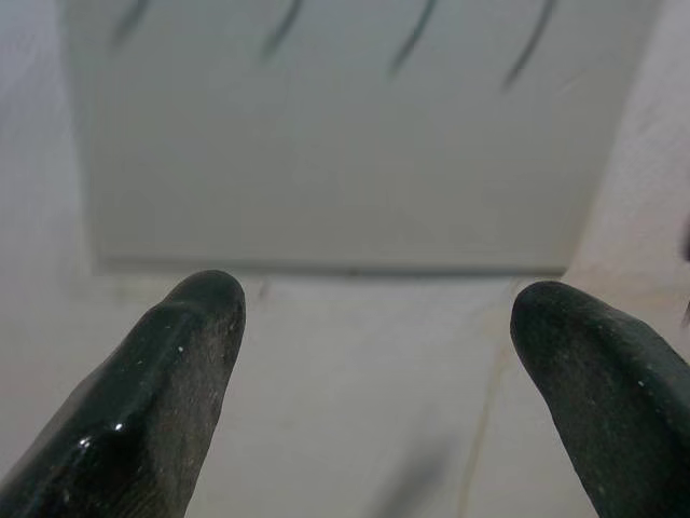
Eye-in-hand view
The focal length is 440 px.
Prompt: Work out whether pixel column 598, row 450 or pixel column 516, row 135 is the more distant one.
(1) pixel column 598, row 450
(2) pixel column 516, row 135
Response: (2) pixel column 516, row 135

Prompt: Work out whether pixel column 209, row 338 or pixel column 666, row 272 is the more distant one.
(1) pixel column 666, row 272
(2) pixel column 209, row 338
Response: (1) pixel column 666, row 272

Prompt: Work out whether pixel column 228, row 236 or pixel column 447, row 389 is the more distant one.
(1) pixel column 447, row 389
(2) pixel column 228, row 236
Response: (1) pixel column 447, row 389

